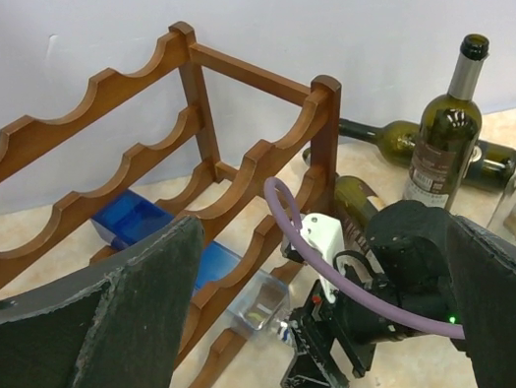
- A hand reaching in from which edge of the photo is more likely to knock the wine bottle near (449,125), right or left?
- right
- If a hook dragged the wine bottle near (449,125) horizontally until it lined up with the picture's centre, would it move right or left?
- left
